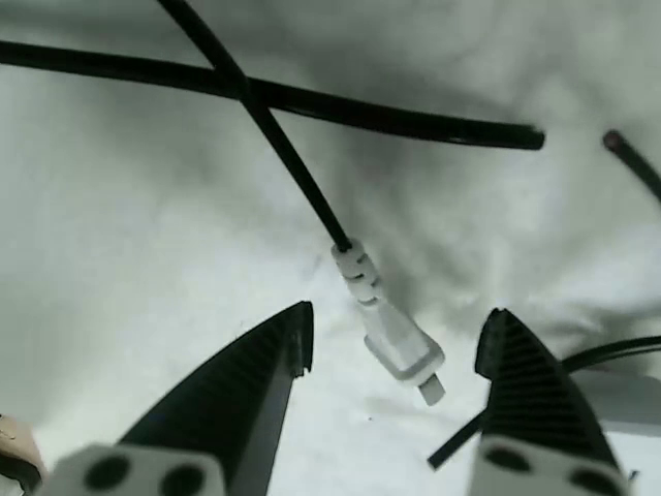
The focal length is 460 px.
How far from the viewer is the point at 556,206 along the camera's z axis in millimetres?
108

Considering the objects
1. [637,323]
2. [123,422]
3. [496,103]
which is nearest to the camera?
[496,103]

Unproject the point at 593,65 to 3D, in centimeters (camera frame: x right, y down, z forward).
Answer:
(5.0, -3.6, 9.1)

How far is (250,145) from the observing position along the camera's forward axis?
11.3cm

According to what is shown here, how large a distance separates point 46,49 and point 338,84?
0.068 m

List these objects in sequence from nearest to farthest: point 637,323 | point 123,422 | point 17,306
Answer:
point 637,323
point 17,306
point 123,422

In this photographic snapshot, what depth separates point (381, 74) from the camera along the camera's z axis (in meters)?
0.099

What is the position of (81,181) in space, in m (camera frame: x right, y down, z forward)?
(-0.070, -0.018, 0.127)

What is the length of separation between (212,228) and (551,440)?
0.094m

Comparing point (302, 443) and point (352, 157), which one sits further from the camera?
point (302, 443)

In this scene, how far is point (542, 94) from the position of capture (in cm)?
9.6

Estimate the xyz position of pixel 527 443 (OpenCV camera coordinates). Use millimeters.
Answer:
(32, 33, 80)

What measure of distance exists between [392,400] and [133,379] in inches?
3.69

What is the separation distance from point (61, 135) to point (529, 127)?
11.4cm

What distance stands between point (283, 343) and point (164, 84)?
0.066m

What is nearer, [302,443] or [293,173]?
[293,173]

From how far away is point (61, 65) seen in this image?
0.107 m

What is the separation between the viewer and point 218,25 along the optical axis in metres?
0.100

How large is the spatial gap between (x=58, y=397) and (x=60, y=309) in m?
0.050

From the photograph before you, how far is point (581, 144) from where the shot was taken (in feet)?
0.326

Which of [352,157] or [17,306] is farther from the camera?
[17,306]

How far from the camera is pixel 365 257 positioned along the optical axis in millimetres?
118

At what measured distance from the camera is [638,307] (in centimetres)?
11.8
